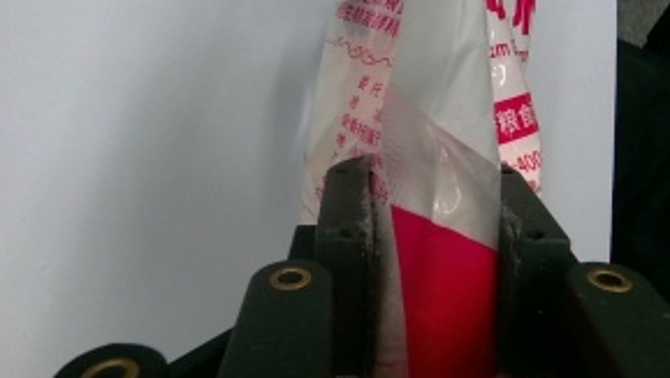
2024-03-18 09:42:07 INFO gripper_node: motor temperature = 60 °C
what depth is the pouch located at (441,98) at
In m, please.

The camera is 0.086m from the pouch located at (441,98).

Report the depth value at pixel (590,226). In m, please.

The camera is 0.276m from pixel (590,226).

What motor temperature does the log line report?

The log line reports a motor temperature of 60 °C.

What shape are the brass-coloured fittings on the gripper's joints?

They are round rings.

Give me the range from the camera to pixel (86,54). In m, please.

Approximately 0.303m.

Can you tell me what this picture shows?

A dark gripper is holding a partly clear plastic package with red and white areas and red printed characters, in front of a pale surface.

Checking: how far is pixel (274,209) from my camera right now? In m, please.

0.281m or so.

